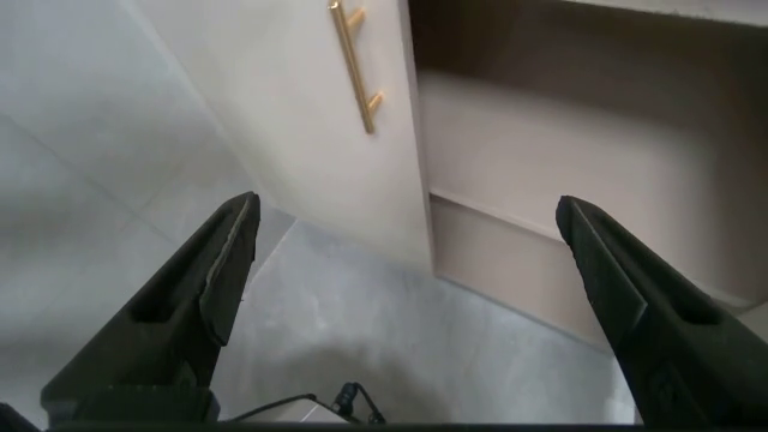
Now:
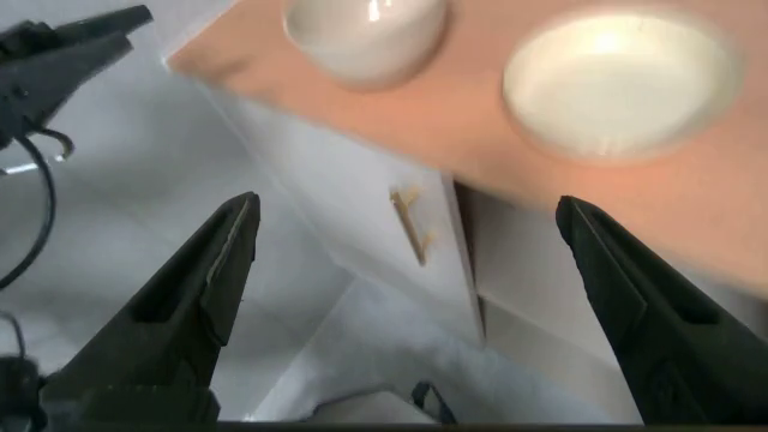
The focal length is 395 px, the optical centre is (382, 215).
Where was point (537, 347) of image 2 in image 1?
[490, 269]
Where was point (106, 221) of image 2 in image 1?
out of view
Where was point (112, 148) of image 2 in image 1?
out of view
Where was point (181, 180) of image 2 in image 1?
[77, 87]
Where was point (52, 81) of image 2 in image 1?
out of view
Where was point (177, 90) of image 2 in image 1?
out of view
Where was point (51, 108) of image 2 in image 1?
out of view
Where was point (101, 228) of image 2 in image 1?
out of view
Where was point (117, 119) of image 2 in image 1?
out of view
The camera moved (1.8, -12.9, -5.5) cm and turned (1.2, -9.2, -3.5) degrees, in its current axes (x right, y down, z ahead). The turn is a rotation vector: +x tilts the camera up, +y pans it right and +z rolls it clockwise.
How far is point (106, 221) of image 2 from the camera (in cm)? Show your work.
In image 1: out of view, so can't triangulate
Estimated depth ≈ 59.8 cm
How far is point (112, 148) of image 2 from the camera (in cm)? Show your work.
In image 1: out of view, so can't triangulate
Estimated depth ≈ 56.6 cm
